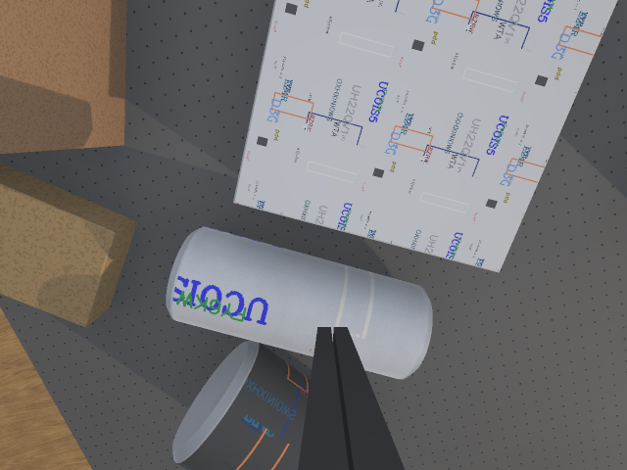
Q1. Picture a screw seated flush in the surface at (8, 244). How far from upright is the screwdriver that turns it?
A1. approximately 0 degrees

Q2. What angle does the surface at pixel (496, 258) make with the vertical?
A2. approximately 90 degrees

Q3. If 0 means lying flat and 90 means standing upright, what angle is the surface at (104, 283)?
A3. approximately 90 degrees

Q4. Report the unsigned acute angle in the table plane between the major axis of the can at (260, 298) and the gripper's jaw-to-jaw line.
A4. approximately 15 degrees

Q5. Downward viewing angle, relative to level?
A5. approximately 74 degrees

